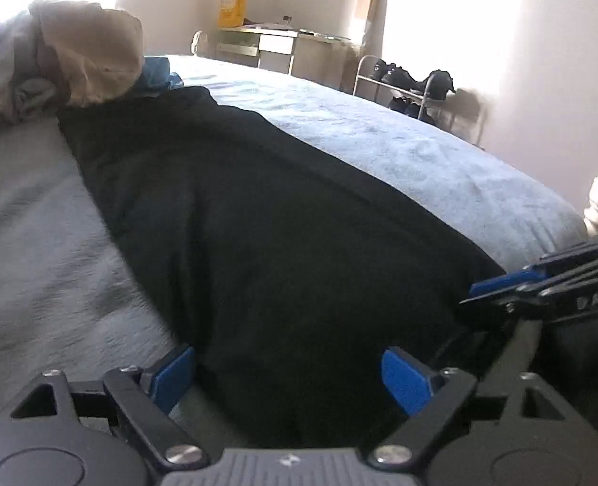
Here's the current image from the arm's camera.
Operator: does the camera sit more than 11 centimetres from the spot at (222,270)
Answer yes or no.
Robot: Yes
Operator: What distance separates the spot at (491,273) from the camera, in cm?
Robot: About 24.5 centimetres
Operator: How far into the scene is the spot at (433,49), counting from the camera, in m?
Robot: About 1.657 metres
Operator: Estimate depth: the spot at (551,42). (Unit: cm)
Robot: About 121.3 centimetres
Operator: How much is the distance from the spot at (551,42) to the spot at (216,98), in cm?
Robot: About 170.7 centimetres
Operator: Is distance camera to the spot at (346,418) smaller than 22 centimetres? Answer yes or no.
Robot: Yes
